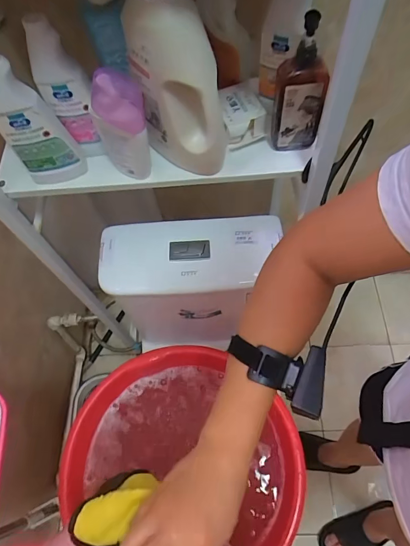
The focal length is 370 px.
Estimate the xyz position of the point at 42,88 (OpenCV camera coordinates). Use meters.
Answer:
(-0.231, -0.263, 0.532)

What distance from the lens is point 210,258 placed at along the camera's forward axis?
0.76 metres

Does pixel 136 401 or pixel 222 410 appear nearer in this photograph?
pixel 222 410

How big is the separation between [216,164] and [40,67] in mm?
277

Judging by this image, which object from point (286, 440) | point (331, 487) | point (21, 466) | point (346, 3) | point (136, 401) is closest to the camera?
point (346, 3)

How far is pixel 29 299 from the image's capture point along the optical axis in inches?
43.14

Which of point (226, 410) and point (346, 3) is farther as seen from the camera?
point (346, 3)

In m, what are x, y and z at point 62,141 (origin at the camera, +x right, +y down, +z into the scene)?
(-0.216, -0.198, 0.562)

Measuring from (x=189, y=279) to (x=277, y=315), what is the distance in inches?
15.00

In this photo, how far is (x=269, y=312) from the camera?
0.38 metres

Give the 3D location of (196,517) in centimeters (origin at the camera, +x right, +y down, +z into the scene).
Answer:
(-0.7, 21.5, 31.6)

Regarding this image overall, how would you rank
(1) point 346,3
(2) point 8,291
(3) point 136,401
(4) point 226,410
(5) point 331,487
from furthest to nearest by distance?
1. (5) point 331,487
2. (2) point 8,291
3. (3) point 136,401
4. (1) point 346,3
5. (4) point 226,410

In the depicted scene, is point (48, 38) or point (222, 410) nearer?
point (222, 410)

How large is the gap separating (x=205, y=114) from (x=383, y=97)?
52.4 centimetres

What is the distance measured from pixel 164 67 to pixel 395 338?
1.32 m

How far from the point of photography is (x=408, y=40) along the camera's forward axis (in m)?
0.74

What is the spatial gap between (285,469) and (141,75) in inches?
29.49

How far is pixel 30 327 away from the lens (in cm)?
110.0

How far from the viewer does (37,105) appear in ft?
1.73

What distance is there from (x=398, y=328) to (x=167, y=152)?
1.19 meters

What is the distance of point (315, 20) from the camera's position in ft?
1.48

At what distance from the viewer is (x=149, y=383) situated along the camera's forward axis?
2.856ft

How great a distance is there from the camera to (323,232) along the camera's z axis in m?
0.36
